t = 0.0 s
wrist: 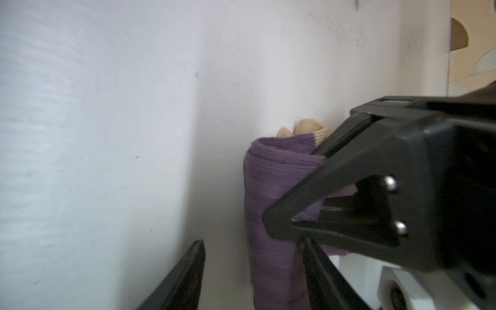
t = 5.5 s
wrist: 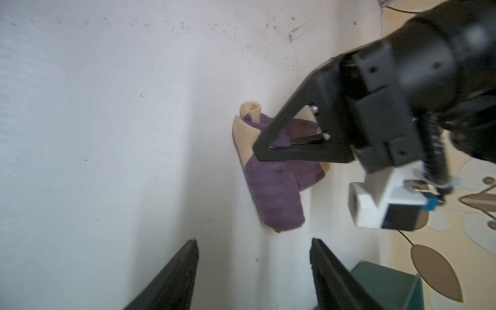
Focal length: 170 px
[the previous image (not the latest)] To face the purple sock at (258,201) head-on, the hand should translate 4 mm right and 17 mm up.
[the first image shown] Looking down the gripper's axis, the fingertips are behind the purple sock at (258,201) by 17 mm.
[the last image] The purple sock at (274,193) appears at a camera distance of 163 mm.
